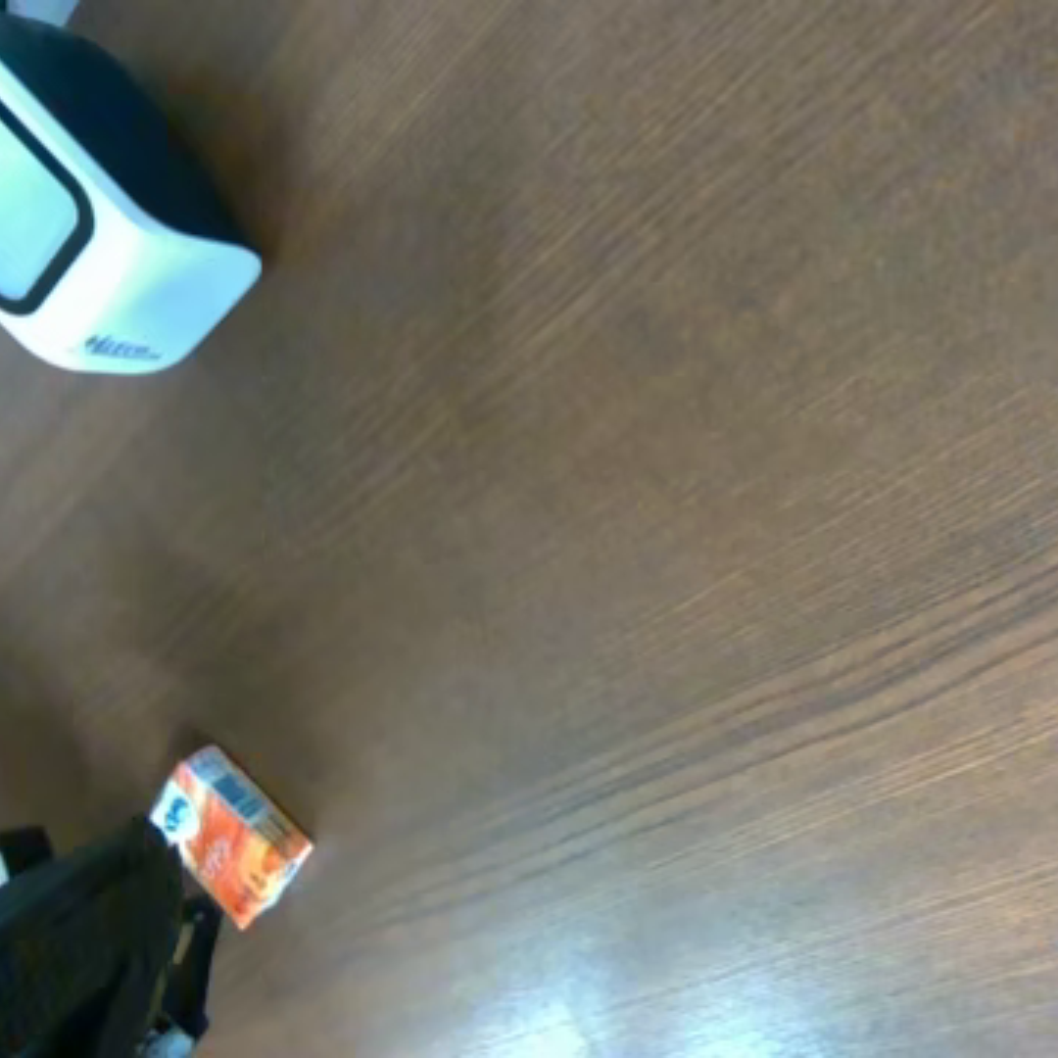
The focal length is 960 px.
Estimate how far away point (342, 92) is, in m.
0.360
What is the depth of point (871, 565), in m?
0.319
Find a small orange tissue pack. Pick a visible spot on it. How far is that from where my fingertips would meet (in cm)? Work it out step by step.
Where the fingertips would meet: pixel (627, 877), depth ≈ 9.5 cm
Small orange tissue pack: pixel (242, 841), depth ≈ 45.7 cm
Ahead = object depth - fingertip depth = 45.7 - 9.5 = 36.2 cm
Right of the fingertips ≈ -18.6 cm
Down from the fingertips ≈ 11.6 cm
Distance = √(ahead² + right² + down²) = √(36.2² + (-18.6)² + 11.6²) = 42.3 cm
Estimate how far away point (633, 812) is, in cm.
38.4
